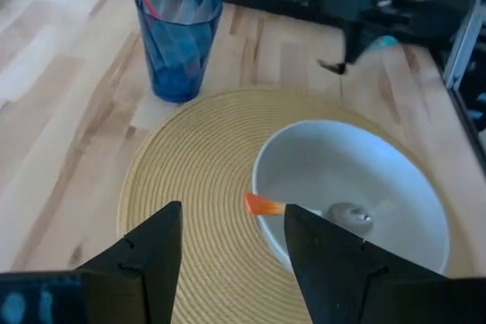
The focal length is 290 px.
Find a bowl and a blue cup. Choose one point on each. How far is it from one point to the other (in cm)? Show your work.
Bowl: pixel (327, 165), depth ≈ 31.9 cm
Blue cup: pixel (183, 58), depth ≈ 31.0 cm
Offset across the image ≈ 19.4 cm
Depth offset = 31.9 - 31.0 = 0.9 cm
Total distance = sqrt(offset across the image^2 + depth offset^2) = sqrt(19.4^2 + 0.9^2) = 19.4 cm
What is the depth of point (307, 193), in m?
0.314
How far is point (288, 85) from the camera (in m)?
0.419
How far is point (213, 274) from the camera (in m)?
0.261
